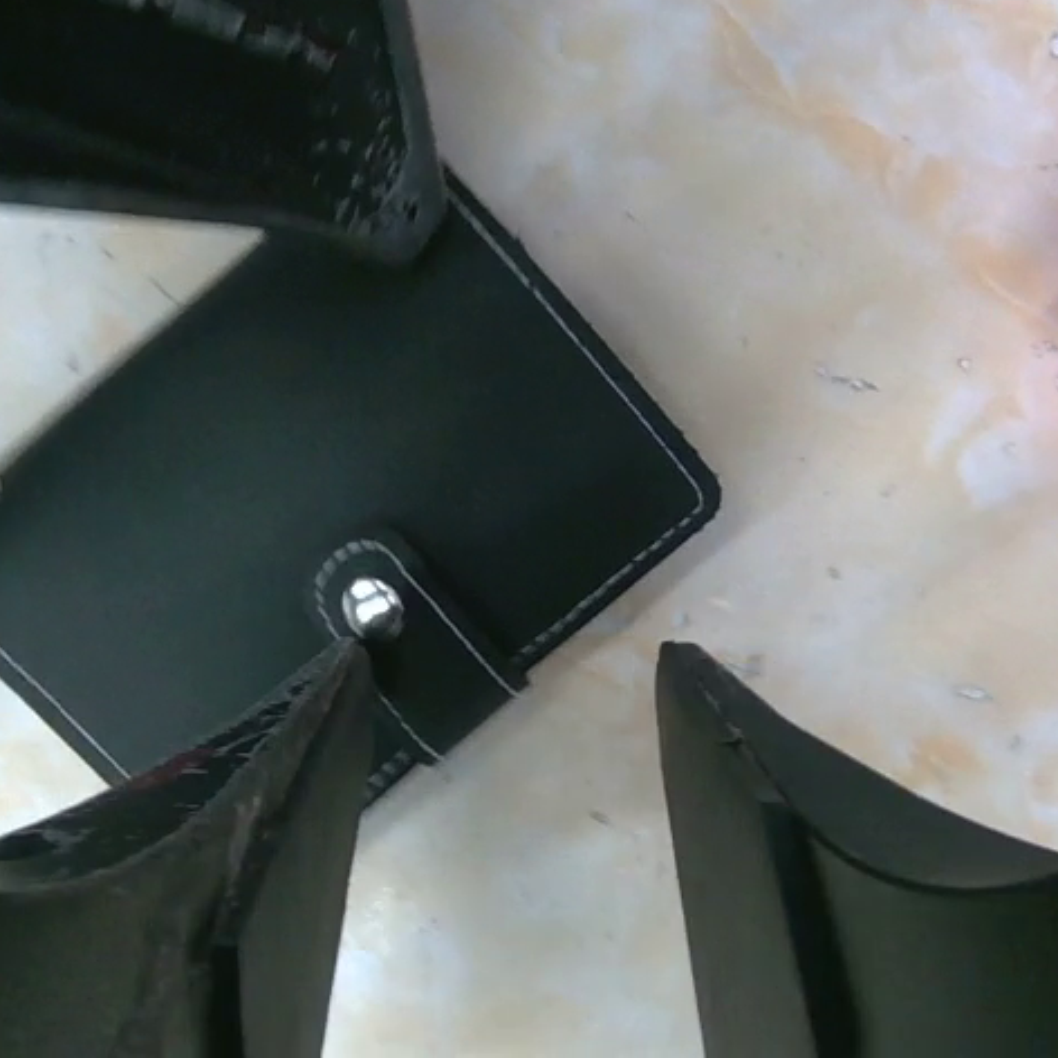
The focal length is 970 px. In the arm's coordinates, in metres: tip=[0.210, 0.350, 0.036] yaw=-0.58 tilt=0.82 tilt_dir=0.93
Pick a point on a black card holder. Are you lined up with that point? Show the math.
Black card holder: at (375, 420)
Where the gripper would land if lowered straight down: (515, 644)
Offset right in the image ≈ -0.023 m
Offset up in the image ≈ 0.037 m
Image right, in the arm's axes = (cos(yaw), sin(yaw)) = (cos(-0.58), sin(-0.58)) = (0.836, -0.548)
Image up, in the arm's axes = (-sin(yaw), cos(yaw)) = (0.548, 0.836)
Move = offset right × image right + offset up × image up = -0.023 × (0.836, -0.548) + 0.037 × (0.548, 0.836) = (0.001, 0.044) m
Target = tip + move = (0.210, 0.350) + (0.001, 0.044) = (0.211, 0.394) m
Length of the move = √(0.001² + 0.044²) = 0.044 m
Lined up (within 0.02 m)? 0.044 ≥ 0.02, so no
